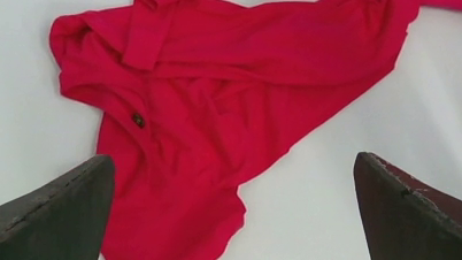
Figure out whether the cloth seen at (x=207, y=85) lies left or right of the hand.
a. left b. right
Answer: a
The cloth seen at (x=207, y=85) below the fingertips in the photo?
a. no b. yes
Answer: a
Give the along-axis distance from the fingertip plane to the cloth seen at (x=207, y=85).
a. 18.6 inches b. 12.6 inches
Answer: b
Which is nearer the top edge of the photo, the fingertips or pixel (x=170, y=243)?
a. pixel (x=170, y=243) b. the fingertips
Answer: b
